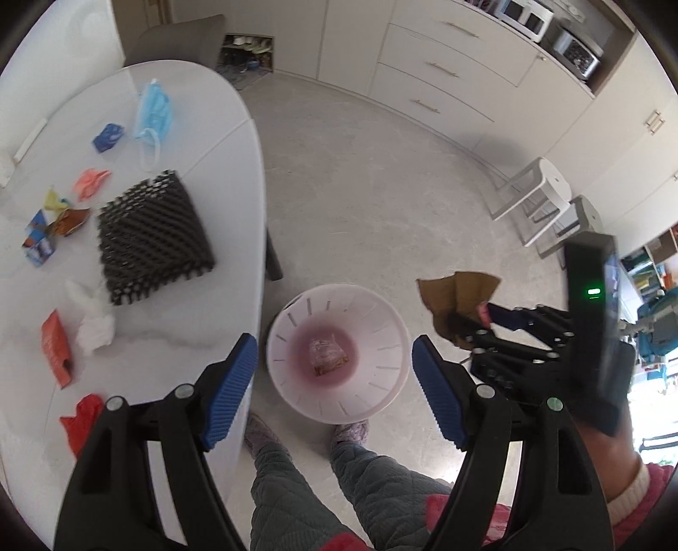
Let me know the depth of pixel (466,321).
Answer:
about 19.1 cm
Let me know the depth of pixel (294,346).
Answer:
about 55.9 cm
Let me know the depth of pixel (443,248).
Answer:
about 115.5 cm
Let me know the depth of pixel (509,247).
Answer:
about 124.0 cm
Let me know the depth of pixel (315,253).
Answer:
about 105.3 cm
Let me know the depth of pixel (409,98).
Answer:
about 132.2 cm
How far away does pixel (323,151) sit from the point where this was shot?
Answer:
about 125.8 cm
I'd like to know the distance between pixel (443,248) and pixel (323,151).
Answer:
about 78.5 cm
